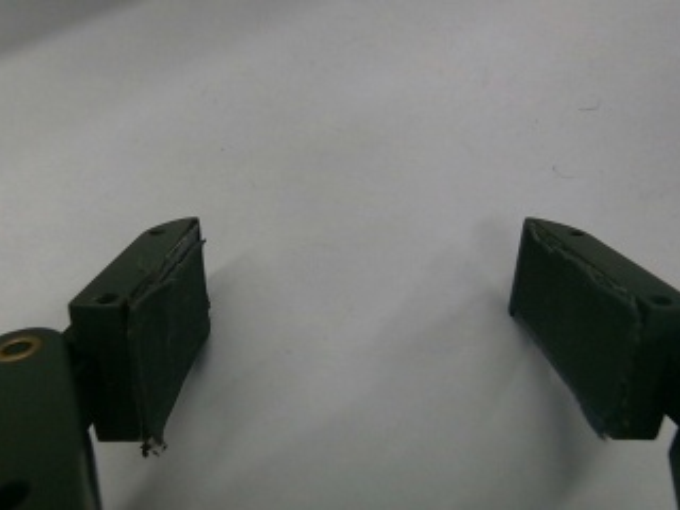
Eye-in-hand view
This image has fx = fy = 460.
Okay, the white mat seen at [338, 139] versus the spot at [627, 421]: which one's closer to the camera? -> The spot at [627, 421]
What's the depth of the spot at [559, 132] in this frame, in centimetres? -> 13.3 cm
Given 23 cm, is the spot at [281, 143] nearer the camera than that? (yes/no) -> Yes
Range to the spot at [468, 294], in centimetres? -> 10.9 cm
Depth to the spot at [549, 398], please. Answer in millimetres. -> 99 mm
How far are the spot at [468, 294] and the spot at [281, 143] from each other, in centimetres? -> 6.5 cm
